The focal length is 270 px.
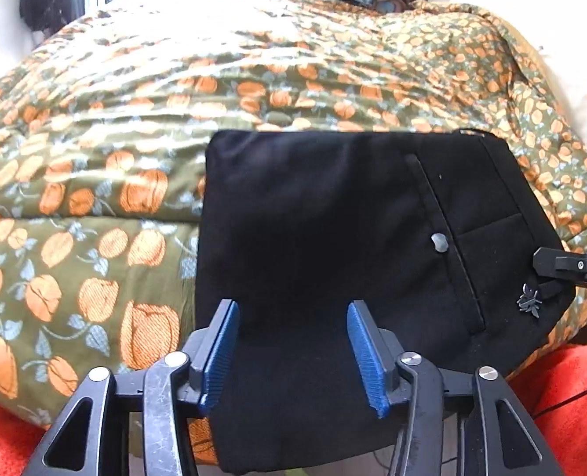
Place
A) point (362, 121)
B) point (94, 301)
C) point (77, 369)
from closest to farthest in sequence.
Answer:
point (77, 369)
point (94, 301)
point (362, 121)

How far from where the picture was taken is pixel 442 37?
28.32 inches

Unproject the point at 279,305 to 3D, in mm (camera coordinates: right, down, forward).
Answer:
(-10, 48, 186)

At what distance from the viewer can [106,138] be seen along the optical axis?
0.263m

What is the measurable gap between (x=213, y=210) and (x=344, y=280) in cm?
12.0

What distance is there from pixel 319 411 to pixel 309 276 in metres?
0.096

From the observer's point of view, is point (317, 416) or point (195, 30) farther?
point (195, 30)

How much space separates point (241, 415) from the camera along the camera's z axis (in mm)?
143

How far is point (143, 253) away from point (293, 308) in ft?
0.435

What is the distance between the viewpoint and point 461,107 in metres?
0.573

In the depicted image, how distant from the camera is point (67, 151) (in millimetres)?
240

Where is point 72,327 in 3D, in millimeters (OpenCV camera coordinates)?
(-170, 69, 149)

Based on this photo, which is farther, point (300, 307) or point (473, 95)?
point (473, 95)

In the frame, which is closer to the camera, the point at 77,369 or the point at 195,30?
the point at 77,369

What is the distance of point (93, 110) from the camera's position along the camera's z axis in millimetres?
294

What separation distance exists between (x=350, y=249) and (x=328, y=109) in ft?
0.966

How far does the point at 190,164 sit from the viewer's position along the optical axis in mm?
265

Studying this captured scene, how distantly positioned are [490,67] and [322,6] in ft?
2.784

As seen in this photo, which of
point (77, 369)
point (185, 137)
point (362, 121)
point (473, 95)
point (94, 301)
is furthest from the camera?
point (473, 95)

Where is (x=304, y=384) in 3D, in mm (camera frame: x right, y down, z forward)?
(8, 96, 159)

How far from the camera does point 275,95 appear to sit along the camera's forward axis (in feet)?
1.283

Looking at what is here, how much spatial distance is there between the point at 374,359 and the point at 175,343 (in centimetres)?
14.9

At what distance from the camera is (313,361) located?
0.169 meters
